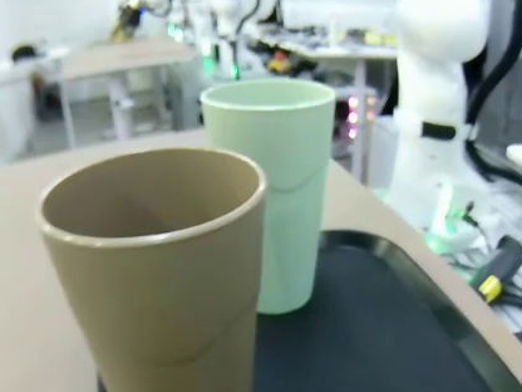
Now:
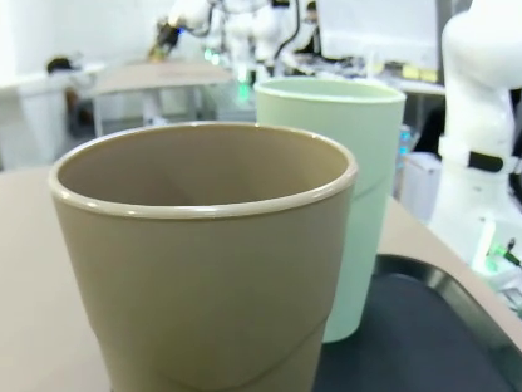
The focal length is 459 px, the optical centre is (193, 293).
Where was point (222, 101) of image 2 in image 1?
[187, 77]
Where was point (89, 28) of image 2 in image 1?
[51, 12]
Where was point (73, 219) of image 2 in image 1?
[55, 248]
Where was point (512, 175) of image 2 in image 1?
[467, 141]
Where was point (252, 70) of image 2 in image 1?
[216, 45]
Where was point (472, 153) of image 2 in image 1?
[425, 124]
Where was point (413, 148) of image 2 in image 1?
[381, 111]
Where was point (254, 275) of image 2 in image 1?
[187, 281]
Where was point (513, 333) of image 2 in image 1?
[457, 295]
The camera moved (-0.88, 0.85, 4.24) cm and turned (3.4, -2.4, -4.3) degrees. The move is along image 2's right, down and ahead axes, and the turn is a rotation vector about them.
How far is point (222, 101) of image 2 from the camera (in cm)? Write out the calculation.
Match in image 1: (187, 77)
Lens distortion: too large to triangulate
Estimated depth ≈ 202.7 cm
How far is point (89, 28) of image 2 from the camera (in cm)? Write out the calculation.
Match in image 1: (51, 12)
Lens distortion: too large to triangulate
Estimated depth ≈ 399.6 cm
